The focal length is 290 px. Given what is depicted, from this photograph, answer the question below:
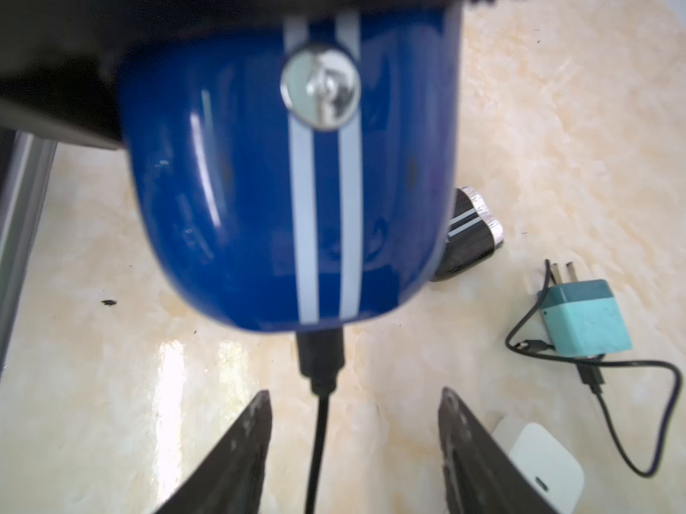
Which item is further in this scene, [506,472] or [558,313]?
[558,313]

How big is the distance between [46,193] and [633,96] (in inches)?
22.27

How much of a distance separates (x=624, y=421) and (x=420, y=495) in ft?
0.503

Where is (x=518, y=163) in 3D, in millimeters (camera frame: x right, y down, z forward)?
(166, -82, 261)

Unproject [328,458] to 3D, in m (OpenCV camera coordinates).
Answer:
(-0.008, 0.113, 0.177)

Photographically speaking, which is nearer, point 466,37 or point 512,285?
point 512,285

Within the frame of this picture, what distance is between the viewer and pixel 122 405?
0.179 meters

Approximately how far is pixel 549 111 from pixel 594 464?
0.291m

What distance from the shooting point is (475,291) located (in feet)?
0.714

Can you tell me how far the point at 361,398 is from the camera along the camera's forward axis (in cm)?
18.9

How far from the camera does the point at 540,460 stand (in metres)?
0.165

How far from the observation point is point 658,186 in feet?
0.873

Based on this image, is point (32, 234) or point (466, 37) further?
point (466, 37)

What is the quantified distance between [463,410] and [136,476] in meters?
0.186

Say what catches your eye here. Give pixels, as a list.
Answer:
- plug (321, 355)
- black cable (319, 446)
- electric shaver (228, 178)

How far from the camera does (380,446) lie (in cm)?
18.1

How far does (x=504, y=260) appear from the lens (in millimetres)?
228

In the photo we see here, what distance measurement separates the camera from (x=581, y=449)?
189 millimetres
